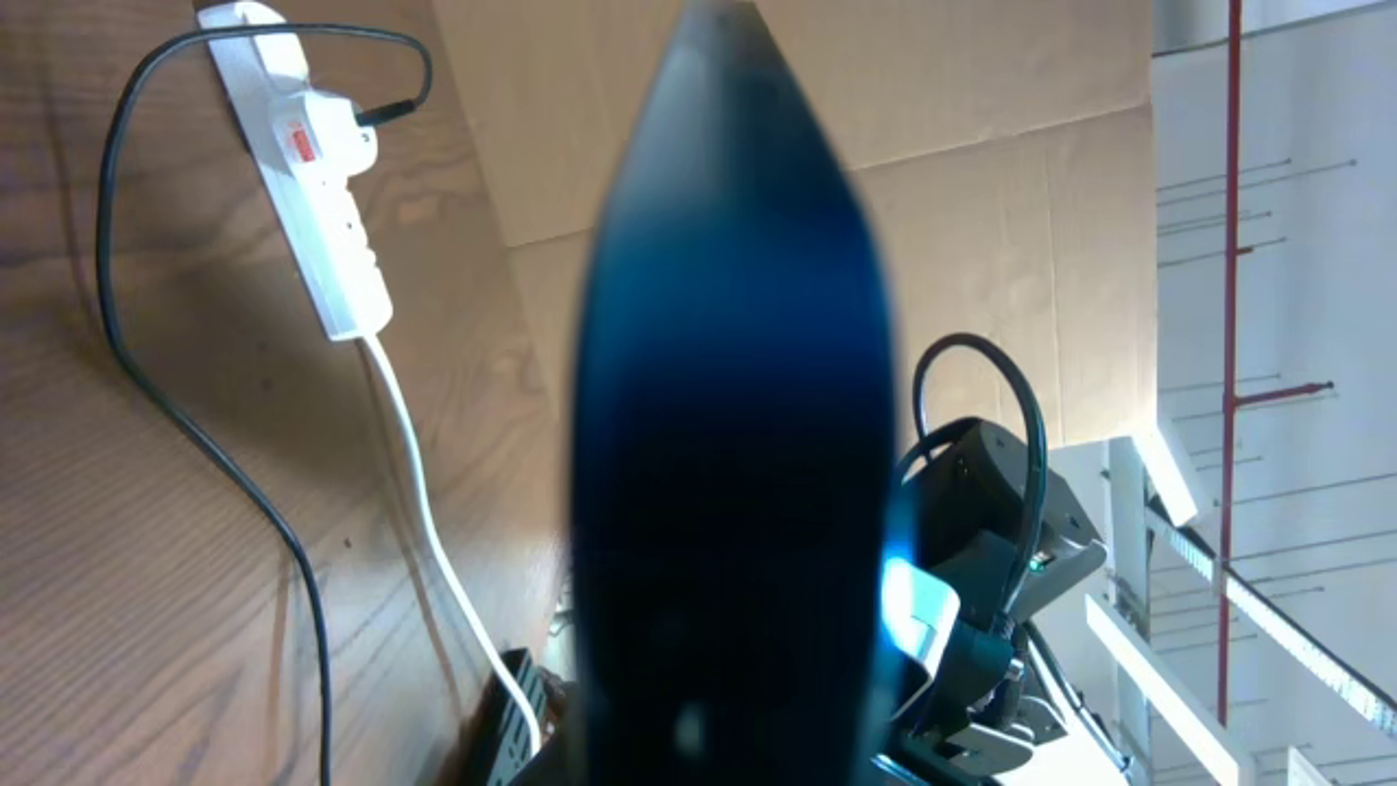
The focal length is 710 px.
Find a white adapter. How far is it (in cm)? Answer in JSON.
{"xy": [308, 140], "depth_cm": 41.4}
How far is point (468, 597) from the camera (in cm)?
59.7
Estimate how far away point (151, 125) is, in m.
0.361
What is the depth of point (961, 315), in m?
0.881
